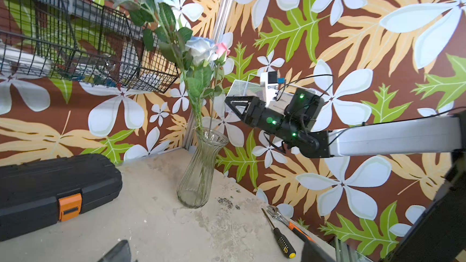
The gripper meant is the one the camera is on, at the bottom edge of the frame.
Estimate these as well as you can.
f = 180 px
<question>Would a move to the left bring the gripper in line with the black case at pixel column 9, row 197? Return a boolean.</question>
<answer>true</answer>
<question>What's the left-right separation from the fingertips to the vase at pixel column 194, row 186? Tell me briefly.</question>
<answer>Maybe 62 mm to the left.</answer>
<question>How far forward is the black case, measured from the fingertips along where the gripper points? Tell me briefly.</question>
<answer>183 mm from the fingertips.</answer>
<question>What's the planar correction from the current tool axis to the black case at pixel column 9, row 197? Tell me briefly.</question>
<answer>You'd move 360 mm to the left and 124 mm down.</answer>
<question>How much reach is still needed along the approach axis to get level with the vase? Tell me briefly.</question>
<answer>Close to 362 mm.</answer>
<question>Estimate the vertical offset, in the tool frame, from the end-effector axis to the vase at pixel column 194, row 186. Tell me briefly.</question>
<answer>Move 240 mm down.</answer>
